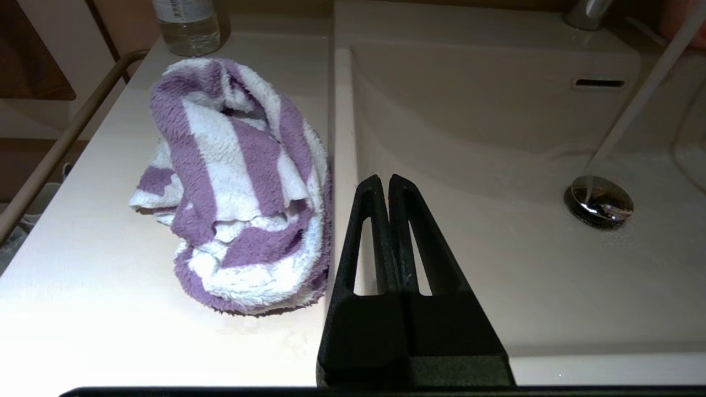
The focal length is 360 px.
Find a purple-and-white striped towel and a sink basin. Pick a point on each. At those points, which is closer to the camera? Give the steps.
Purple-and-white striped towel: pixel (237, 182), depth ≈ 22.2 cm
Sink basin: pixel (496, 138), depth ≈ 40.9 cm
Comparison: 22.2 < 40.9
Answer: purple-and-white striped towel
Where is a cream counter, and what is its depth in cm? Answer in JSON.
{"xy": [83, 275], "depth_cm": 23.5}
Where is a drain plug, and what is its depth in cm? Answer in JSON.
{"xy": [601, 199], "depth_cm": 34.7}
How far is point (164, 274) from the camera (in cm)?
24.1
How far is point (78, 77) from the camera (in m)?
0.592
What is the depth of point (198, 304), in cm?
22.9
